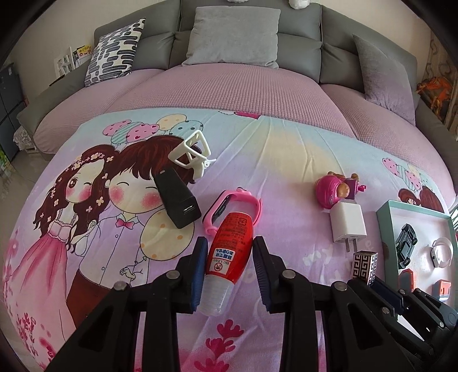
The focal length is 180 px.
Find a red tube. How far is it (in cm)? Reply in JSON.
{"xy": [229, 243], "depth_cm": 11.2}
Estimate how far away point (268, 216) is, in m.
0.193
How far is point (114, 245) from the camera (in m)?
0.168
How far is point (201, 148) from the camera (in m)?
0.252
